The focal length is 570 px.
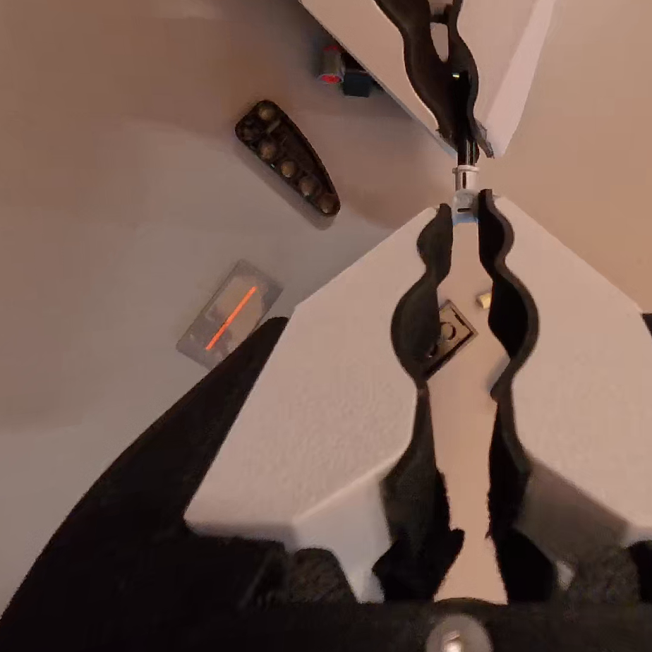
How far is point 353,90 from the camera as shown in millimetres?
177

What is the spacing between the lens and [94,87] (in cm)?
18.3

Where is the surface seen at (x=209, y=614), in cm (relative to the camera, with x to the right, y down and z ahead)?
(-1.0, 2.7, 6.3)

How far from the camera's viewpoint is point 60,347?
0.20 meters

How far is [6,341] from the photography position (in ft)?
0.64

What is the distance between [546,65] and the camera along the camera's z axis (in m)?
0.18

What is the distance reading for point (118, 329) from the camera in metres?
0.19

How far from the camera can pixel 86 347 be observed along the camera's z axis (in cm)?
19.5

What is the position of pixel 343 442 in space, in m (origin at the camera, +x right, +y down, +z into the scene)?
(0.003, 0.014, 0.076)

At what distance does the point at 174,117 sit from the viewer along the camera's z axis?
0.603 ft

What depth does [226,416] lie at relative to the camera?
8.3cm
